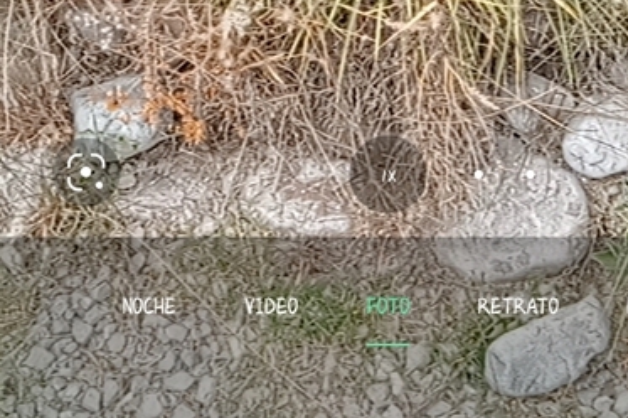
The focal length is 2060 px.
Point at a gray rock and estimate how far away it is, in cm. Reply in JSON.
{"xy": [517, 219], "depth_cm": 299.1}
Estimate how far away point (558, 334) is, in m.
2.729
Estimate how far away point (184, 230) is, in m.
2.912
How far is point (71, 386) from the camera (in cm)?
270.4
